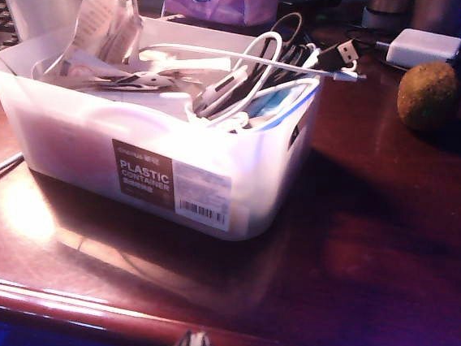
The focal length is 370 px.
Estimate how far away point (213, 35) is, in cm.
33.0
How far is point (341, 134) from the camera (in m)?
0.357
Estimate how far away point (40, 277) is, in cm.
22.6
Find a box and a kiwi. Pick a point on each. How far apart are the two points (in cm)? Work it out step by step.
Box: pixel (214, 181), depth ≈ 21.9 cm
Kiwi: pixel (429, 88), depth ≈ 33.0 cm
Offset in the image plane ≈ 20.5 cm
Depth offset = 33.0 − 21.9 = 11.1 cm
Straight-line distance = √(offset in the image plane² + depth offset²) = √(20.5² + 11.1²) = 23.3 cm
